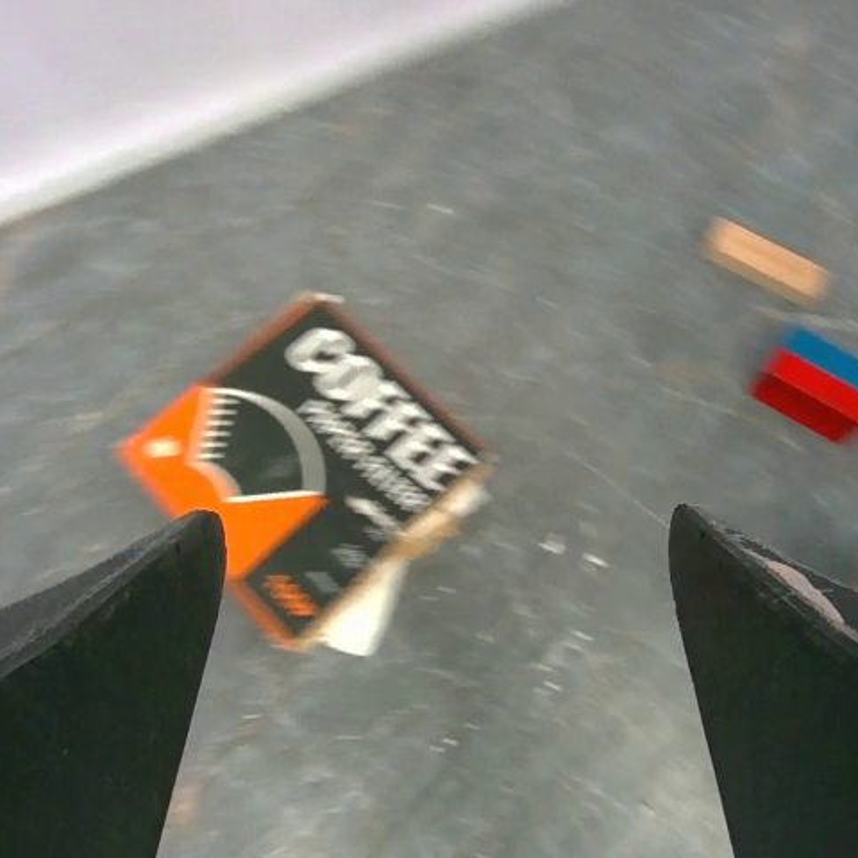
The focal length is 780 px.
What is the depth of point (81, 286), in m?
0.47
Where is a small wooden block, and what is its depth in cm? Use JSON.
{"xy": [739, 249], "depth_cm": 49.7}
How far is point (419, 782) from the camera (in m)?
0.39
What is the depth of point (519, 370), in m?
0.47
